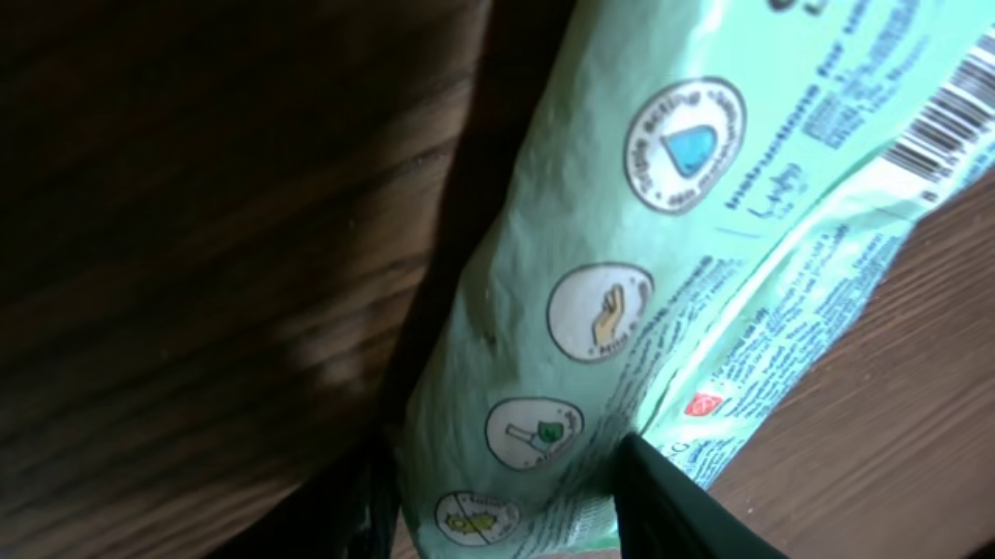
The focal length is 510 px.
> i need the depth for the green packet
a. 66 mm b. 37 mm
a
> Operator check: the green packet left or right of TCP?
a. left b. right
b
